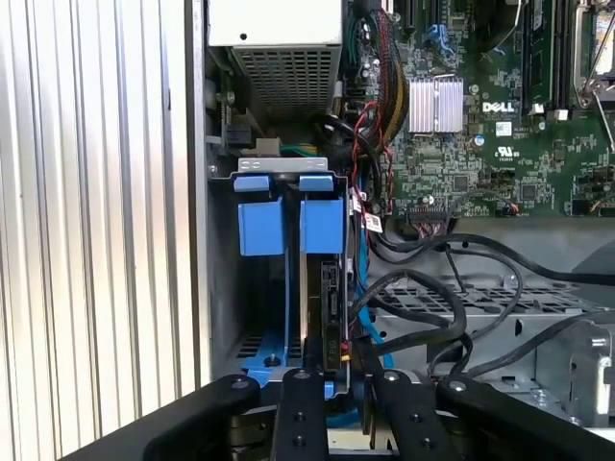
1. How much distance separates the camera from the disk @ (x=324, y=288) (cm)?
19.5cm.
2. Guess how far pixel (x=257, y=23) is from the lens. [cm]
17.3cm.
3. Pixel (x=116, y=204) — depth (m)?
0.341m.
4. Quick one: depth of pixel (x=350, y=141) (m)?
0.270m.
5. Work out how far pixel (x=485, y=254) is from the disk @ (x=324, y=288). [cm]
20.3cm.
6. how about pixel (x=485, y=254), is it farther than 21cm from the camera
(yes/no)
Yes.
